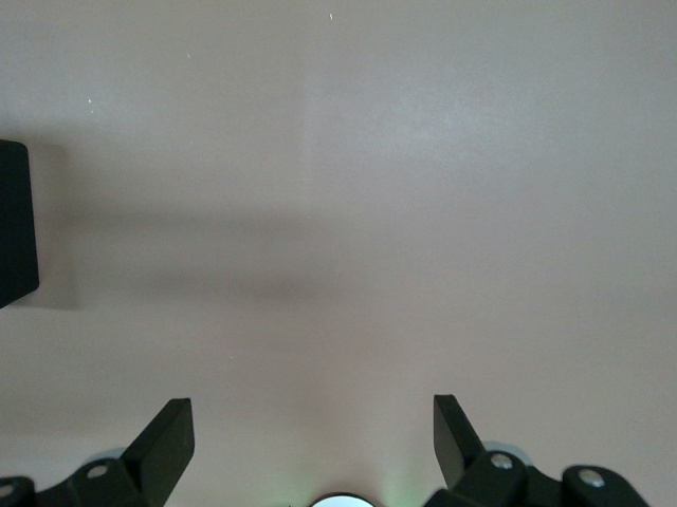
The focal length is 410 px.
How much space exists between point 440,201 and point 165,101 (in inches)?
16.20

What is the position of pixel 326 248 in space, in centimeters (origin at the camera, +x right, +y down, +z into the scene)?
(-2.2, -0.9, 60.7)

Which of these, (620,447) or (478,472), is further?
(620,447)

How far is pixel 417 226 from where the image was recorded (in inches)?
23.35

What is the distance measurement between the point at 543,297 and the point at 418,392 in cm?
24.2

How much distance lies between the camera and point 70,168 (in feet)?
1.959

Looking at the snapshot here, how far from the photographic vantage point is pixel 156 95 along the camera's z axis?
22.33 inches

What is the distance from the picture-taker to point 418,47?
538 millimetres

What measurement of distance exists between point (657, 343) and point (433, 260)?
368 millimetres

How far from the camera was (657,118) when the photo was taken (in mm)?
544

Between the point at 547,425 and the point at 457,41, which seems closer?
the point at 457,41

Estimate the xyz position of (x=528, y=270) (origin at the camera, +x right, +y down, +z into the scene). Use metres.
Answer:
(0.275, 0.023, 0.600)

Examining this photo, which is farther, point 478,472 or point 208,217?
point 208,217

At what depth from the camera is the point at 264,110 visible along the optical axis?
1.855 feet

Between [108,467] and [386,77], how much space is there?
1.789 feet

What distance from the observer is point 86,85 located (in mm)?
568

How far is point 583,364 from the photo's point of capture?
2.068 feet

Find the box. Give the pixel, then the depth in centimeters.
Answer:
(17, 221), 57.7 centimeters
